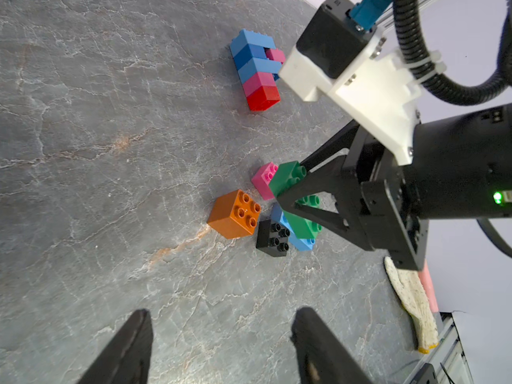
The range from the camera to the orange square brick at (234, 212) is 10.1 inches.
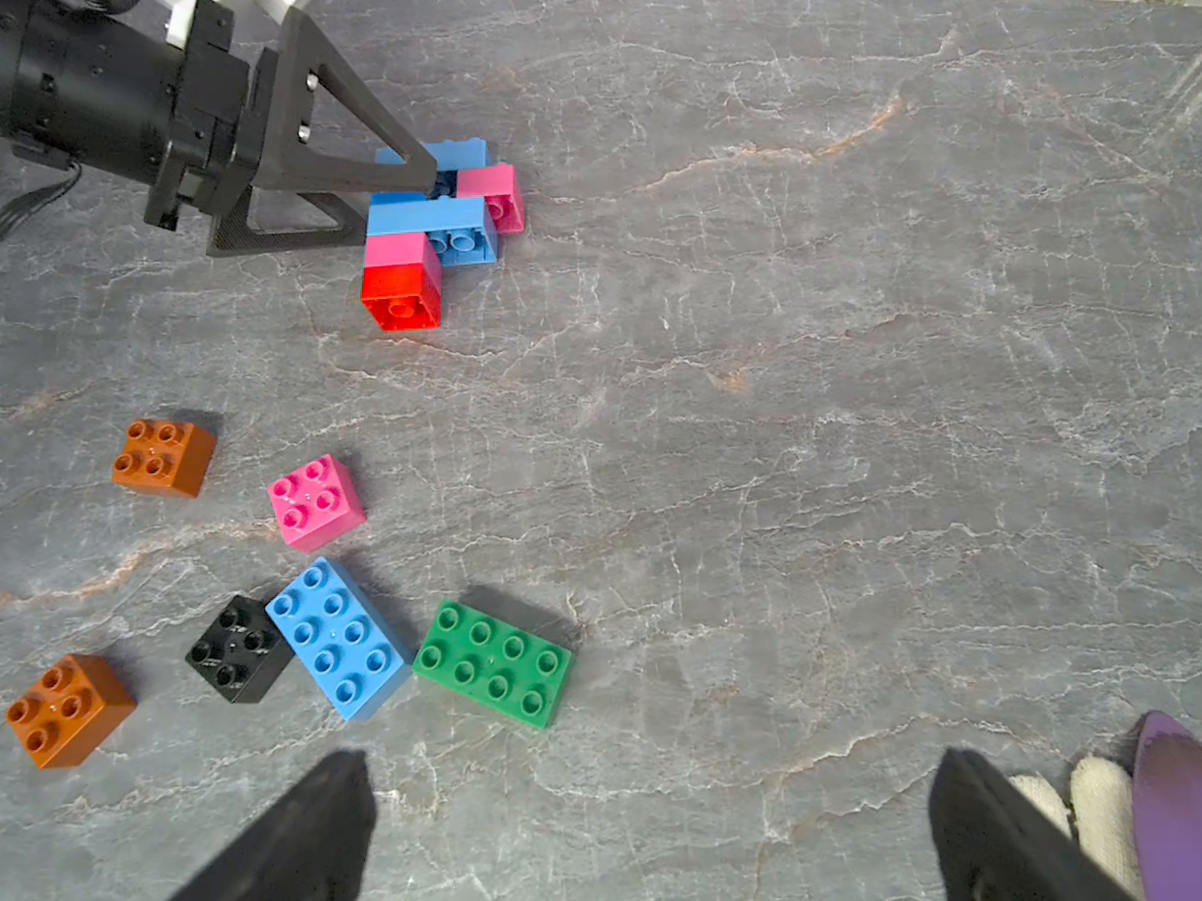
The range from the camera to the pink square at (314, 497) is 12.3 inches.
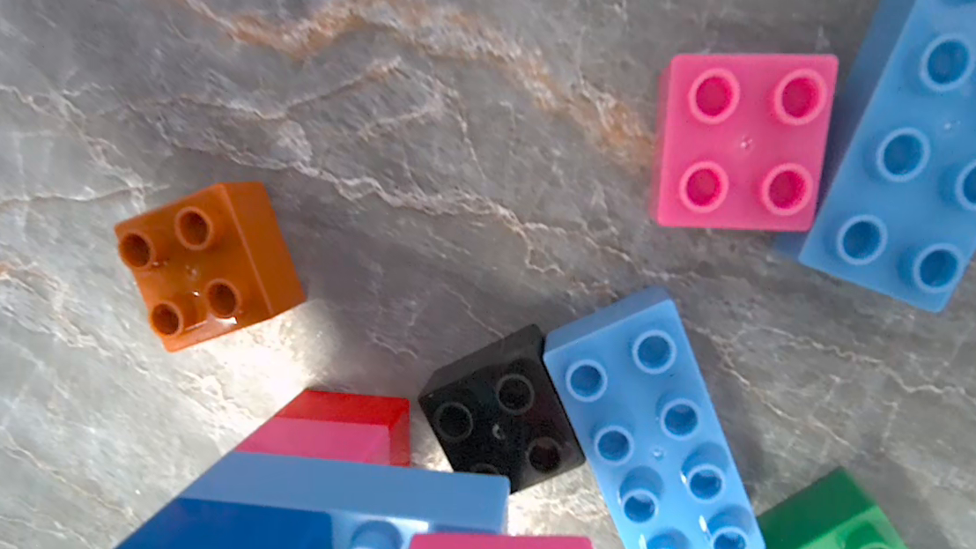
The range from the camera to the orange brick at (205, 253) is 5.6 inches.
